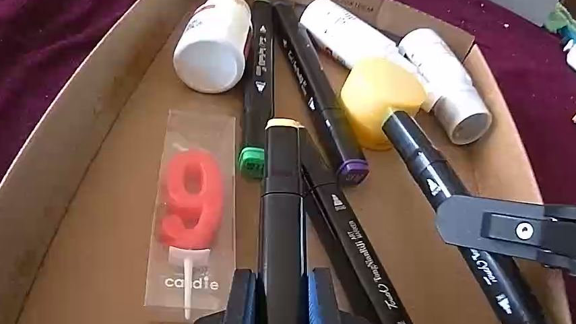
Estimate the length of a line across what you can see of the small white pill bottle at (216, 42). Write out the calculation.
Physical size ≈ 3.1 cm
Edge pixels: (179, 37), (247, 47)
Apparent size = √((247 − 179)² + (47 − 37)²) = 69 px
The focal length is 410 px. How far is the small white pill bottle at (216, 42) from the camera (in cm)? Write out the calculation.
Distance = focal length × physical size / apparent size = 410 × 3.1 / 69 = 18.4 cm
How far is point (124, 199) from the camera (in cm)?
15.2
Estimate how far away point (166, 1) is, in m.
0.207
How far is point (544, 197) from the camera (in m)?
0.231
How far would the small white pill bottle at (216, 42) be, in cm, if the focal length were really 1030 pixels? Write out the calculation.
Distance = focal length × physical size / apparent size = 1030 × 3.1 / 69 = 46.3 cm
